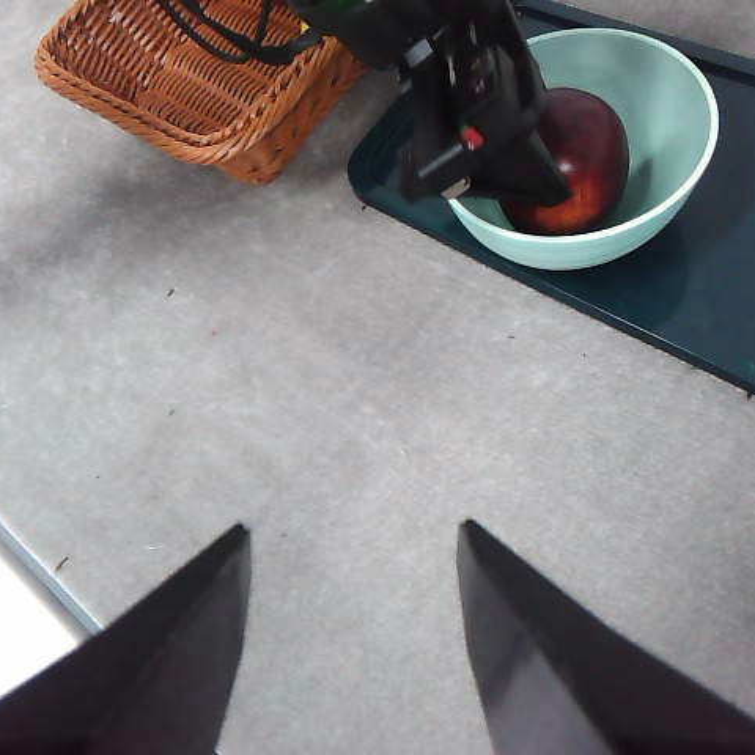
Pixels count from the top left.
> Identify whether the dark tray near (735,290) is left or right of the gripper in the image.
right
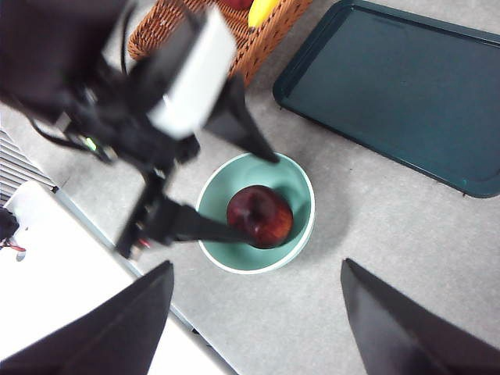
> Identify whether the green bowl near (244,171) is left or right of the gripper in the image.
left
